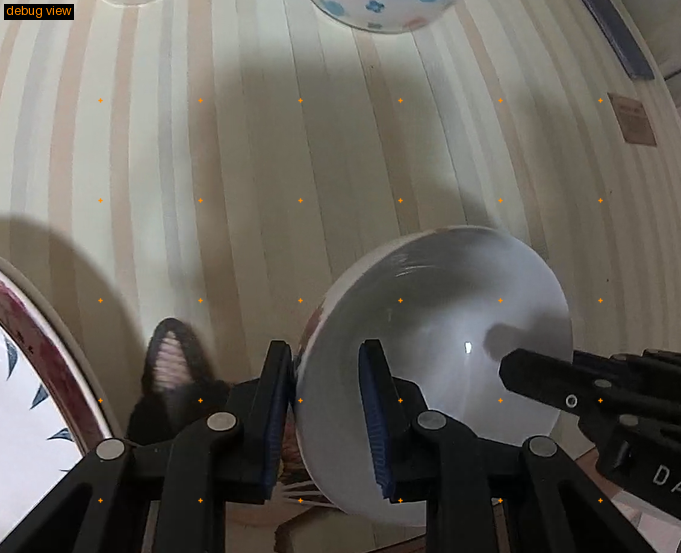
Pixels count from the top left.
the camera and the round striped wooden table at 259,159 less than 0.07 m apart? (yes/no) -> no
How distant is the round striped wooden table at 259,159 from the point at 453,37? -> 0.161 m
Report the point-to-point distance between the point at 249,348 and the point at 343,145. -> 0.111 m
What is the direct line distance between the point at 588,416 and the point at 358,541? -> 0.143 m
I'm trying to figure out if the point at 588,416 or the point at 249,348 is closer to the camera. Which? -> the point at 588,416
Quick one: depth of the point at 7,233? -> 0.137 m
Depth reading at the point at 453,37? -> 0.203 m
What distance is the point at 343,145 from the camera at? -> 0.181 m
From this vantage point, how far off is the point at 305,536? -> 0.163 m
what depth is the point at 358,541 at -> 0.169 m
